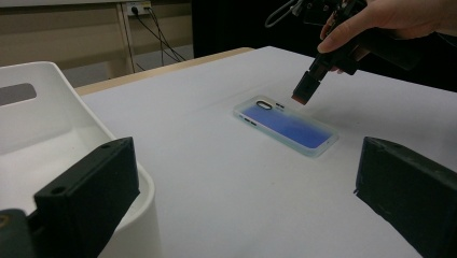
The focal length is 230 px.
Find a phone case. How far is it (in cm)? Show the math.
Position in the image: (289, 126)
Opposite edges: (240, 103), (328, 147)
Apparent size = sqrt((328 - 240)**2 + (147 - 103)**2) = 98 px
Physical size ~ 15.9 cm
Depth = focal length * physical size / apparent size = 230 * 15.9 / 98 = 37.3 cm
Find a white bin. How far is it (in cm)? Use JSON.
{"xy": [43, 124], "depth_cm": 29.3}
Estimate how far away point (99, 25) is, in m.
1.441
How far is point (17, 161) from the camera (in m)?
0.265
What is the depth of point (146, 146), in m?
0.298
